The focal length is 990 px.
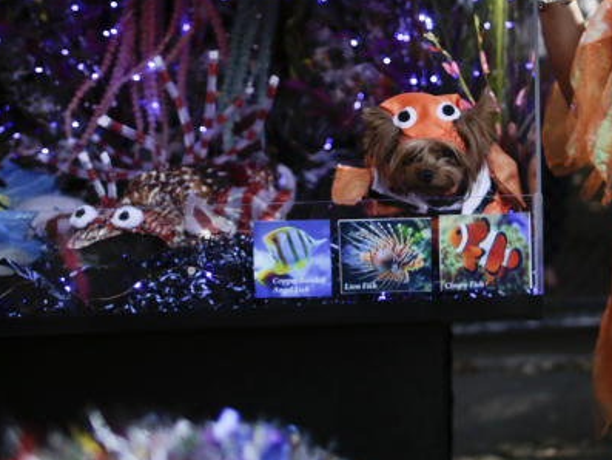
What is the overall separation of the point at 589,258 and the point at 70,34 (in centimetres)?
324

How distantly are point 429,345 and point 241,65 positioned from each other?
836 millimetres

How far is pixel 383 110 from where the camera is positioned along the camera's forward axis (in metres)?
2.14

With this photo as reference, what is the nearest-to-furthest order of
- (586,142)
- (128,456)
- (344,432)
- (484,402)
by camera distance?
(128,456), (586,142), (344,432), (484,402)

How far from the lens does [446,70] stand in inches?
85.7

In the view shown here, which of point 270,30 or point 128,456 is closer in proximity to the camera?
point 128,456

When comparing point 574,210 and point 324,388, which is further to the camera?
point 574,210

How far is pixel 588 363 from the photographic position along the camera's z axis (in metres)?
4.55

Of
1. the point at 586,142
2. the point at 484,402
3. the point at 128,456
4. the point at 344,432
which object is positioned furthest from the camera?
the point at 484,402

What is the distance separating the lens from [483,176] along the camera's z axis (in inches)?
80.2

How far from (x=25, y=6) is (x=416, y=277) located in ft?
3.89

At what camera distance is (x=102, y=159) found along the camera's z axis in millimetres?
2425

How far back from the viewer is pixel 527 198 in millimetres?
2010

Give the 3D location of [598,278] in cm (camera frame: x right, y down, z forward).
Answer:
(151, 25, 494)

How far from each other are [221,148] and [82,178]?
0.33 meters

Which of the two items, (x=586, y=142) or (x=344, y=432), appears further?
(x=344, y=432)

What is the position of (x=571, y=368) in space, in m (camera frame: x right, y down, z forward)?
(1.26, 0.66, 4.60)

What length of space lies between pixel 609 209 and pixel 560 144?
3.18m

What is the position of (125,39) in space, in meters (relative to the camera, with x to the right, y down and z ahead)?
(-0.43, -0.46, 2.43)

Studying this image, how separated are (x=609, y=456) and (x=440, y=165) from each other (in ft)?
6.89

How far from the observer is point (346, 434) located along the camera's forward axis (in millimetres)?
2172

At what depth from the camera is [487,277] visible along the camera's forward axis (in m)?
2.00

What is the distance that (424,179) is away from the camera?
2.01 metres
